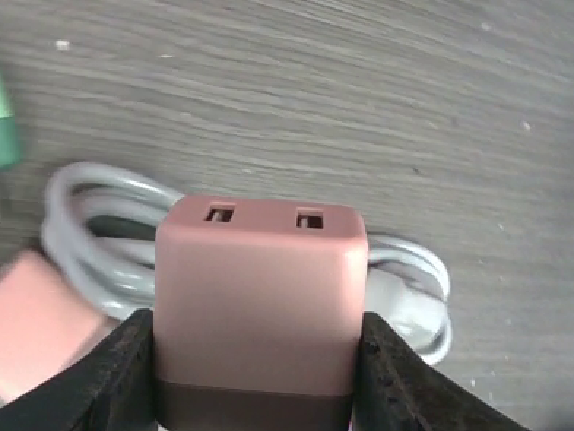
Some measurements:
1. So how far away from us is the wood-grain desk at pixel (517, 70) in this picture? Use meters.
The distance between the lens and the wood-grain desk at pixel (517, 70) is 0.318 m.
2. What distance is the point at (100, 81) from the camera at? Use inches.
The point at (100, 81) sits 8.6 in from the camera.
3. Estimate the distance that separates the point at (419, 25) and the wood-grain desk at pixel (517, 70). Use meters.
Straight-line distance, the point at (419, 25) to the wood-grain desk at pixel (517, 70): 0.064 m.
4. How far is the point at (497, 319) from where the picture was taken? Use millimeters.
Relative to the camera, the point at (497, 319) sits at a depth of 319 mm.
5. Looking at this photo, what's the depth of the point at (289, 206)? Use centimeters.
From the viewpoint of this photo, the point at (289, 206) is 12.8 cm away.
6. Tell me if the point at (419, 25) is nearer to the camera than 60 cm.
Yes.
